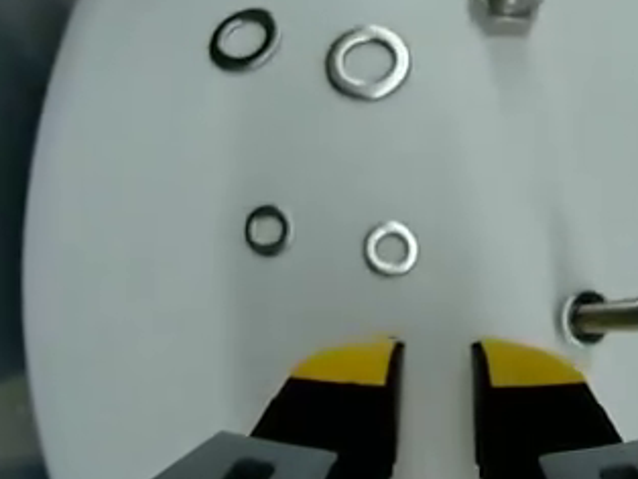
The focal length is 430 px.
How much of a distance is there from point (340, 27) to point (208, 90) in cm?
6.5

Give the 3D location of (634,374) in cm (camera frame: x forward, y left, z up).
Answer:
(12.3, -11.0, -5.7)

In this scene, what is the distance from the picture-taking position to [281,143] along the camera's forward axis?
167mm

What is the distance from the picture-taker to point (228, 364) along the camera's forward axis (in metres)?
0.155

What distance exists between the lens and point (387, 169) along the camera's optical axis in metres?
0.156

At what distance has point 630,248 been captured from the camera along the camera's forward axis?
13.1 cm

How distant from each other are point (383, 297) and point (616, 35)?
159mm

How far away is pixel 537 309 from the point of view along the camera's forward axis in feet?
0.446

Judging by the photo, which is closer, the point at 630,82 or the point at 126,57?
the point at 630,82

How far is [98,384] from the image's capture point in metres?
0.165

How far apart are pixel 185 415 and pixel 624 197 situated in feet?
0.625

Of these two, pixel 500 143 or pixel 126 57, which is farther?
pixel 126 57

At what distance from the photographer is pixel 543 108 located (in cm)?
14.8

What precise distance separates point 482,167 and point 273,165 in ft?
0.263

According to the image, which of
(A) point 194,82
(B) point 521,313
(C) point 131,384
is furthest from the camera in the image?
(A) point 194,82

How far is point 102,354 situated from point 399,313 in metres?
0.127

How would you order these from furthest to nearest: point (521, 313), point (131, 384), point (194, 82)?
point (194, 82) > point (131, 384) > point (521, 313)

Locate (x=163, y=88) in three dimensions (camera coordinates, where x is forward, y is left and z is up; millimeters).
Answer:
(185, 76, 66)

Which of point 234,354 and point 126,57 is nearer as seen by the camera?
point 234,354

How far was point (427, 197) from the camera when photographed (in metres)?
0.152

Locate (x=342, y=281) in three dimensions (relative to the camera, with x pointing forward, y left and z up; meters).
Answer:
(0.152, -0.008, -0.015)

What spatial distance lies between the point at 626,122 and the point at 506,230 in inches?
2.87

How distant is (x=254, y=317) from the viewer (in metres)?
0.156
